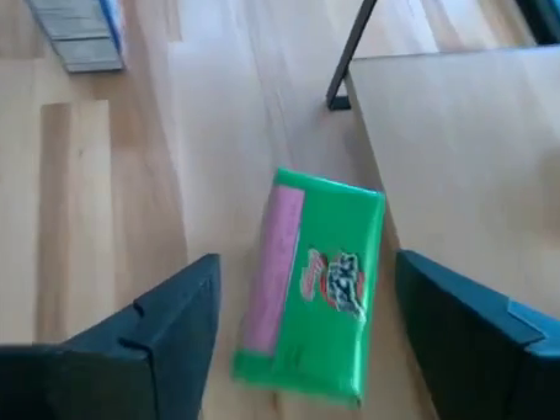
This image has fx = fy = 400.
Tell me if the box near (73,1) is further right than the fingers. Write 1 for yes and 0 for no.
0
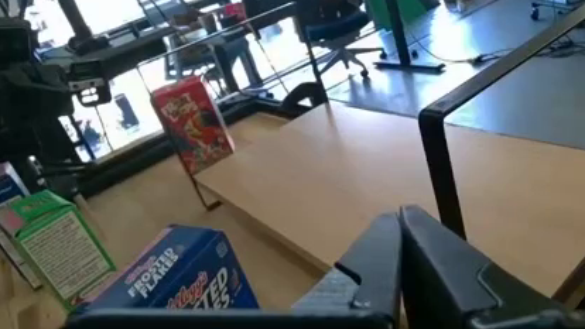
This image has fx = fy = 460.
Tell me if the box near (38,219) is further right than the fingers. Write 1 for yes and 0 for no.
0
